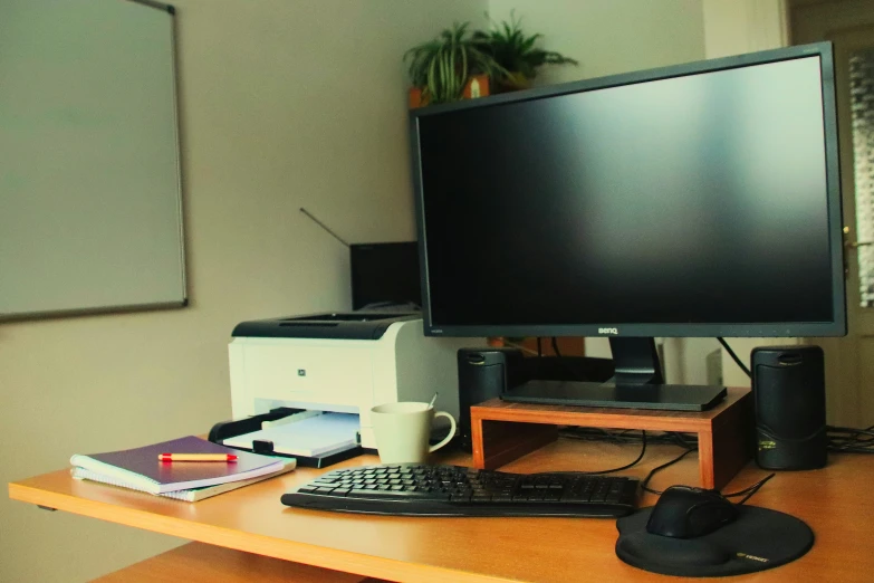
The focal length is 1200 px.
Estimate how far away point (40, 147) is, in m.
2.511
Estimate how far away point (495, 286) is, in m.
1.834
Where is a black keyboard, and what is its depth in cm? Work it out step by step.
Location: (466, 494)
Edge pixels: (285, 494), (636, 494)
Span in pixels = 636 - 285 = 351 px
Real span ~ 45.6 cm
Depth = focal length * real span / span in pixels = 1200 * 45.6 / 351 = 155.9 cm
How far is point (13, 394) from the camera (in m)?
2.434
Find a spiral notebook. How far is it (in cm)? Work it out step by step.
Location: (182, 494)
Edge pixels: (75, 478), (296, 465)
Span in pixels = sqrt((296 - 75)**2 + (478 - 465)**2) = 221 px
Real span ~ 30.7 cm
Depth = focal length * real span / span in pixels = 1200 * 30.7 / 221 = 166.7 cm
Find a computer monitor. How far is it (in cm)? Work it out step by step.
Location: (639, 213)
Edge pixels: (421, 240), (839, 187)
Span in pixels = sqrt((839 - 421)**2 + (240 - 187)**2) = 421 px
Real span ~ 60.3 cm
Depth = focal length * real span / span in pixels = 1200 * 60.3 / 421 = 171.9 cm
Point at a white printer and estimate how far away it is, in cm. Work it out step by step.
Location: (342, 364)
Edge pixels: (230, 366), (482, 342)
Span in pixels = sqrt((482 - 230)**2 + (366 - 342)**2) = 253 px
Real span ~ 41.6 cm
Depth = focal length * real span / span in pixels = 1200 * 41.6 / 253 = 197.3 cm
